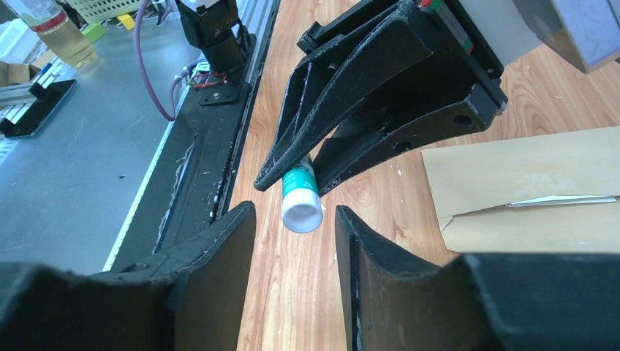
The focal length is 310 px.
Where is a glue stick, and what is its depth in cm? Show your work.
Location: (302, 212)
Endpoints: (283, 198), (317, 191)
Apparent size = sqrt((317 - 283)**2 + (198 - 191)**2) = 35 px
True size ~ 1.7 cm
Depth = focal length * true size / apparent size = 310 * 1.7 / 35 = 15.1 cm
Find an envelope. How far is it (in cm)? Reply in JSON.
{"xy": [491, 175], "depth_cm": 33.8}
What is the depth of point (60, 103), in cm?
65.2
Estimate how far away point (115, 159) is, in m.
0.501
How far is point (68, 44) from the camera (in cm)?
69.4
